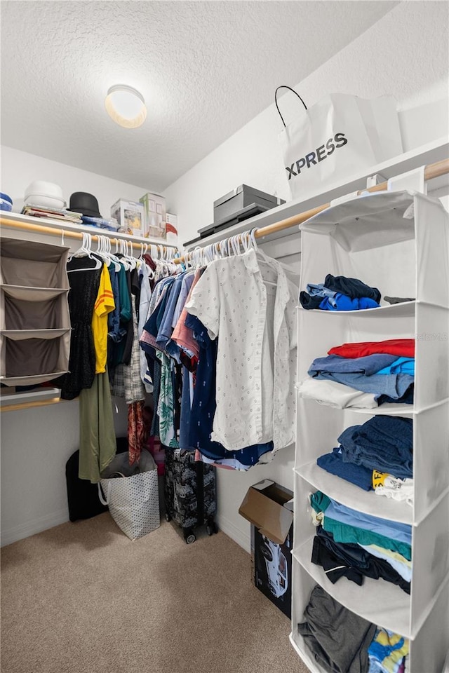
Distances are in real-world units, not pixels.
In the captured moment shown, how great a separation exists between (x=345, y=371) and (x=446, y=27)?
1286 mm

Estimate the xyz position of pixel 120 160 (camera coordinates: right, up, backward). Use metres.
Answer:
(-0.75, 1.28, -2.26)

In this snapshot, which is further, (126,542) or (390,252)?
(126,542)

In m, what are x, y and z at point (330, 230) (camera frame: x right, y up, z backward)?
(0.40, 0.40, -1.17)

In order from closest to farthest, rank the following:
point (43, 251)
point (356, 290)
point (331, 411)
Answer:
point (356, 290)
point (331, 411)
point (43, 251)

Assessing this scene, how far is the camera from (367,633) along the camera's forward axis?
1029 millimetres

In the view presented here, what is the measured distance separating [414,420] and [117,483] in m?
1.86

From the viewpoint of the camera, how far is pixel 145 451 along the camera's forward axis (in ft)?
7.53

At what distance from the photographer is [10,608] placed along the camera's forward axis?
152 centimetres

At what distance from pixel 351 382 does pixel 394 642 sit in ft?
2.60

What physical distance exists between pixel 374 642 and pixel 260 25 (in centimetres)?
230

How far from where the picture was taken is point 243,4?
4.03 feet

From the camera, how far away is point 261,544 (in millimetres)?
1542

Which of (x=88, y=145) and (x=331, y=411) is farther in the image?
(x=88, y=145)

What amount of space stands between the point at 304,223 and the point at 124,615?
191 cm

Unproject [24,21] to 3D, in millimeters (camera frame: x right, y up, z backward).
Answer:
(-810, 1280, -1268)

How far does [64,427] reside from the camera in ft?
7.27

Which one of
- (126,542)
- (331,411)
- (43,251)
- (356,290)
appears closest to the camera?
(356,290)

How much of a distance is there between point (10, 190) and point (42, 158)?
35 cm

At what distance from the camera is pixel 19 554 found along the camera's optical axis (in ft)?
6.15

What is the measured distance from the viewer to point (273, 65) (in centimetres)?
150

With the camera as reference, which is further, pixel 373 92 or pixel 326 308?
pixel 373 92

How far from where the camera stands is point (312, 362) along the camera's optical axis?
1.11m
